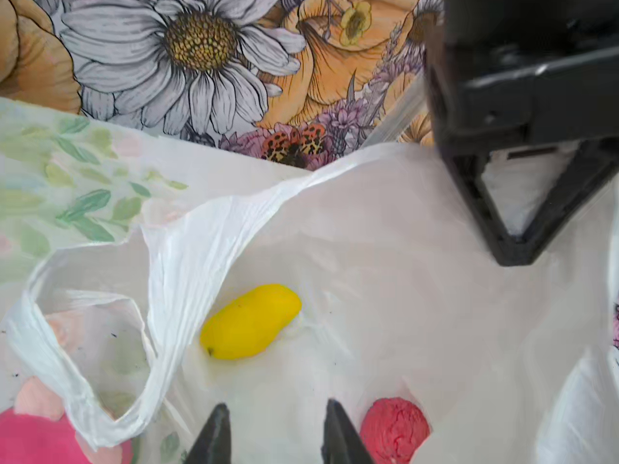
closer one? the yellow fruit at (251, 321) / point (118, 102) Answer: The yellow fruit at (251, 321) is nearer.
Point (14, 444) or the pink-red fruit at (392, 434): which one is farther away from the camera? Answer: The pink-red fruit at (392, 434).
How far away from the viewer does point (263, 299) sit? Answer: Close to 34.8 centimeters.
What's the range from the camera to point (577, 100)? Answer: Close to 9.8 centimeters.
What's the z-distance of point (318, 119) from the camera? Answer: Close to 67.4 centimeters.
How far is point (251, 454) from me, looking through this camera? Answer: Looks like 29.0 centimeters.
